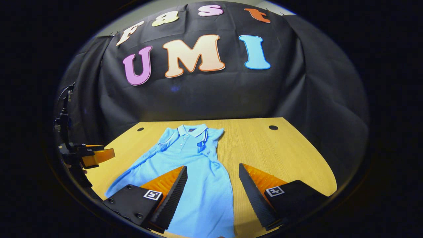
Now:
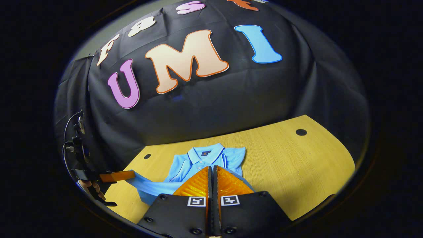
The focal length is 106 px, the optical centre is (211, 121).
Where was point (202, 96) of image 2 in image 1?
[199, 86]
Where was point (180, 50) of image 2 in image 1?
[191, 47]
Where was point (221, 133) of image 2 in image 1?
[207, 118]
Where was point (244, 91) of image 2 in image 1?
[232, 87]
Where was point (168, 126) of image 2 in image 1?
[166, 105]
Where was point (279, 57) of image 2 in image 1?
[268, 66]
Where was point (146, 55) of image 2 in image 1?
[163, 46]
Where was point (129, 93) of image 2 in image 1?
[140, 72]
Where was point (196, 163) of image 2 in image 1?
[183, 135]
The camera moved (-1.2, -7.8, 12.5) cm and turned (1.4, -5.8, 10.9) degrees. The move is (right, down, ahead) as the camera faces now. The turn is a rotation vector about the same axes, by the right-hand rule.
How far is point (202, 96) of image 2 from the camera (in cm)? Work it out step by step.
Match in image 1: (199, 86)
Lens distortion: too large to triangulate
Estimated depth ≈ 46.4 cm
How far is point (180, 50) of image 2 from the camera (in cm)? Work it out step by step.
Match in image 1: (191, 47)
Lens distortion: too large to triangulate
Estimated depth ≈ 36.9 cm
